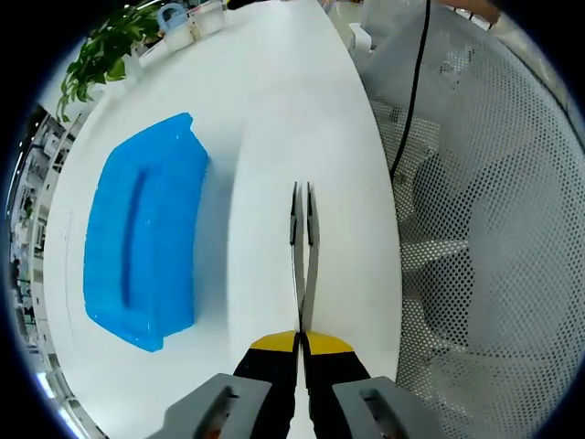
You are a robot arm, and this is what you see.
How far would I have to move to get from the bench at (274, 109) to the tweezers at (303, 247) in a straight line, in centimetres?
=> approx. 14.4 cm
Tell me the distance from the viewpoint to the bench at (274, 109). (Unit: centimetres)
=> approx. 16.5 cm
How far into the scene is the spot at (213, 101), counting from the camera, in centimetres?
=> approx. 17.6 cm
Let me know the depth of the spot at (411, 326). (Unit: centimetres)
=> approx. 13.4 cm
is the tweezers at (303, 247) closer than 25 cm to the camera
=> yes
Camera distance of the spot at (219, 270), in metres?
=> approx. 0.135 m
